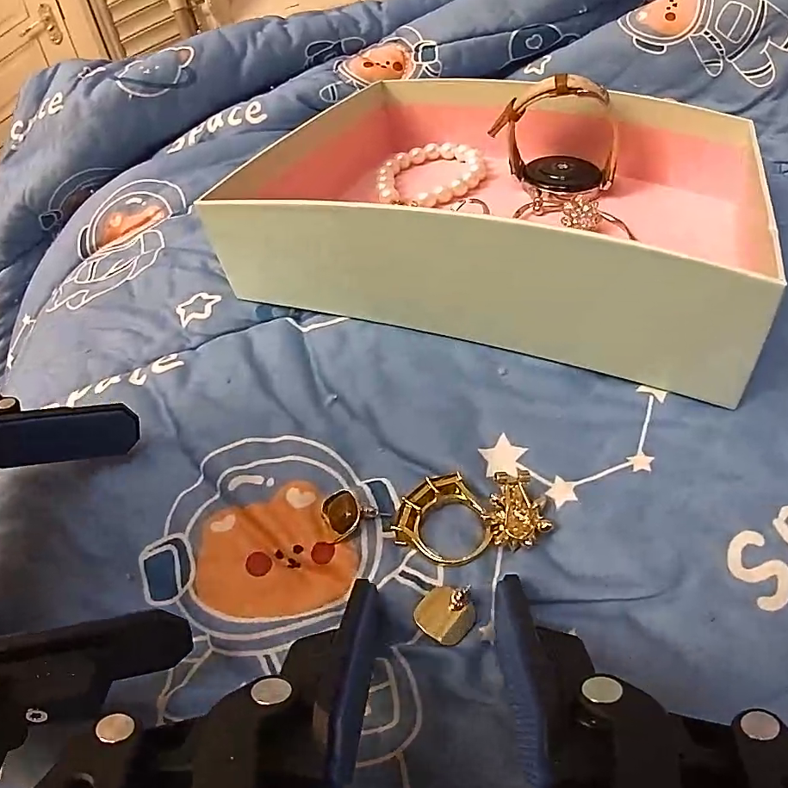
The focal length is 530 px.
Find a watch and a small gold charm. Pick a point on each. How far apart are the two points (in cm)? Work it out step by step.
Watch: at (561, 133), depth ≈ 22.7 cm
Small gold charm: at (442, 615), depth ≈ 12.1 cm
Gap across the image ≈ 21.0 cm
Depth gap = 22.7 − 12.1 = 10.6 cm
Total distance = √(gap across the image² + depth gap²) = √(21.0² + 10.6²) = 23.5 cm
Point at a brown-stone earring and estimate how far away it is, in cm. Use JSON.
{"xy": [340, 512], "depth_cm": 13.9}
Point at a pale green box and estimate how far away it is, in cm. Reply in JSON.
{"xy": [492, 288], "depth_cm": 14.9}
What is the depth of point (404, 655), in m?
0.117
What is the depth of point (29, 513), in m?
0.147
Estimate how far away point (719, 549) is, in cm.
12.0
